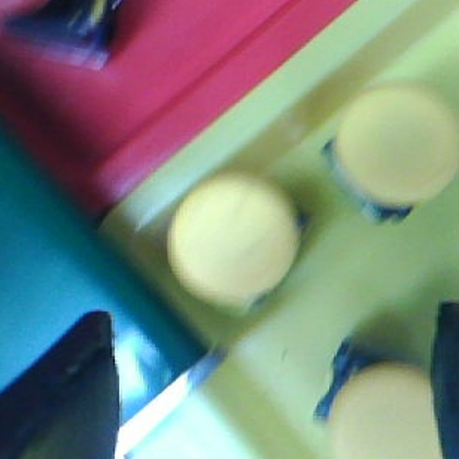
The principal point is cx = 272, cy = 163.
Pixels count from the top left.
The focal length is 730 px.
Q1. xyz of the yellow button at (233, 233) relative to the camera, in inches, axes x right, y down, z forward.
A1. (-0.5, 0.8, 8.5)

